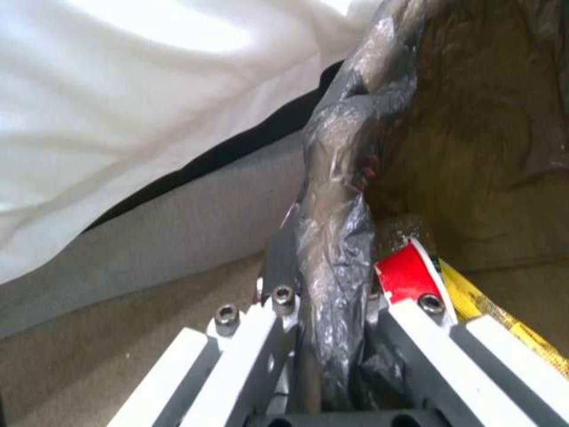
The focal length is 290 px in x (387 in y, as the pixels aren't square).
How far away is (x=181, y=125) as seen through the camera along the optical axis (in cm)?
23.0

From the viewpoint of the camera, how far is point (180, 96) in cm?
21.2

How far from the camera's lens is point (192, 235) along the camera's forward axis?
0.391 metres

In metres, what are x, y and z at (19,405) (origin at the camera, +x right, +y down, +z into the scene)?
(-0.318, 0.170, 0.344)

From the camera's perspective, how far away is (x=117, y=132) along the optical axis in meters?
0.203

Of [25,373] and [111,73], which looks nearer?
[111,73]

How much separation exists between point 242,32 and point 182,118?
6.8 cm

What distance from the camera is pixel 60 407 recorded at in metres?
0.345

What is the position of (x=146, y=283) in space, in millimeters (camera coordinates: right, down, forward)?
(-195, 72, 411)

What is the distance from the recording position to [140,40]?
0.175 m

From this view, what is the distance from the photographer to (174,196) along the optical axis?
0.345 meters

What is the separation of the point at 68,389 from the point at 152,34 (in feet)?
1.164

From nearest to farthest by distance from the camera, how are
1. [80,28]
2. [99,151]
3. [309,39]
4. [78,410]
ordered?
[80,28] < [99,151] < [309,39] < [78,410]

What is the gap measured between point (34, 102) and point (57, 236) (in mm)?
97

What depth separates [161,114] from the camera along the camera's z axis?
0.696 ft

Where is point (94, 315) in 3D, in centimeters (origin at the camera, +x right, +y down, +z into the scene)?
(-26.2, 10.3, 39.6)

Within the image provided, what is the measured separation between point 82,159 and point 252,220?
23.7 cm

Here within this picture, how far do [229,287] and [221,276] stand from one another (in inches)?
0.72

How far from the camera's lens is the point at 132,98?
0.635 ft

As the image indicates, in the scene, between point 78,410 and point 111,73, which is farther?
point 78,410

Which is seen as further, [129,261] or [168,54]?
[129,261]

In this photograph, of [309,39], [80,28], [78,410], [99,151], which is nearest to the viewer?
[80,28]

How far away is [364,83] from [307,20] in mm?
133
